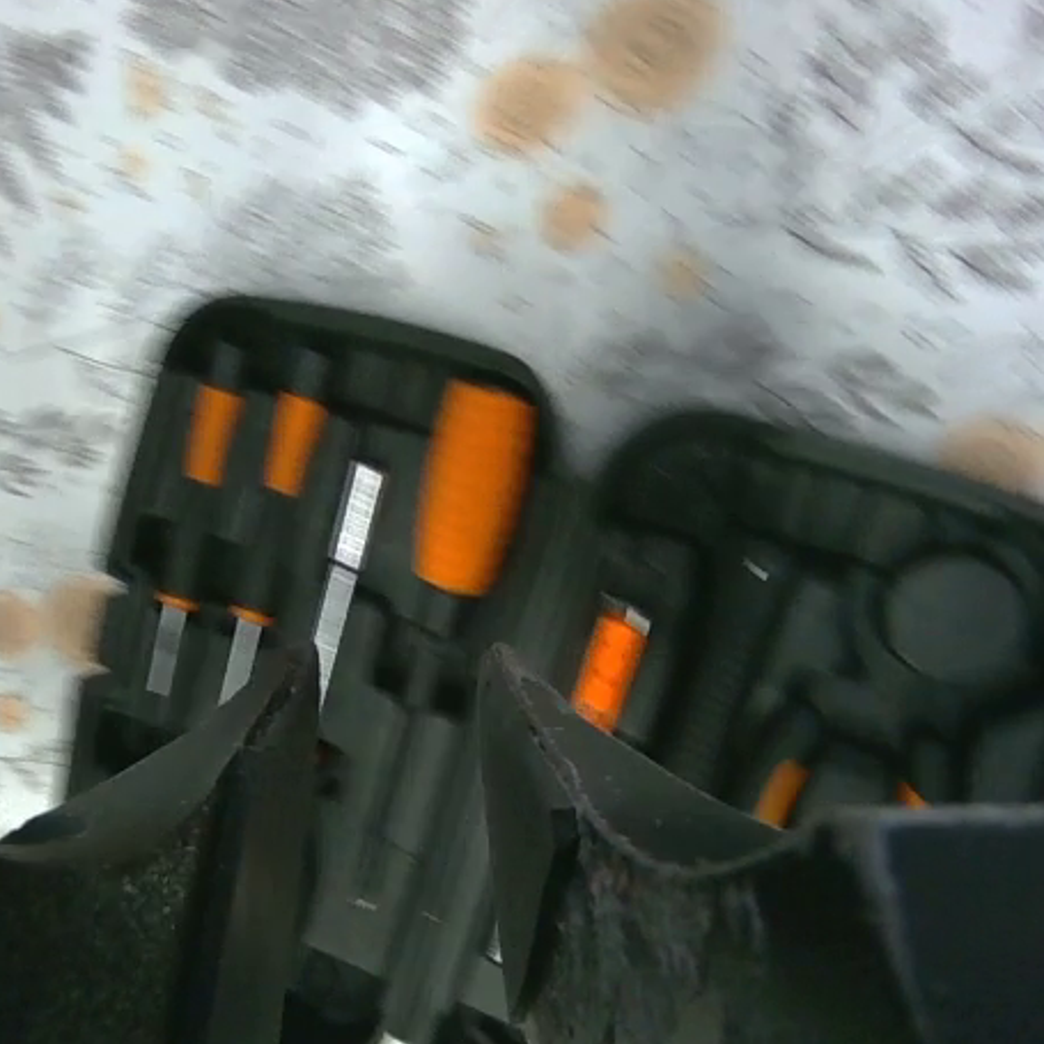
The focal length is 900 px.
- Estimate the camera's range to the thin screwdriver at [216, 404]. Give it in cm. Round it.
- 30 cm
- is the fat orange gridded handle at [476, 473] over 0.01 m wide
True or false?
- true
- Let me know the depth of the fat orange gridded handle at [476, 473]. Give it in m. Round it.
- 0.27 m
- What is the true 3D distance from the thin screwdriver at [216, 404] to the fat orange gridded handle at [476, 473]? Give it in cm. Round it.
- 9 cm
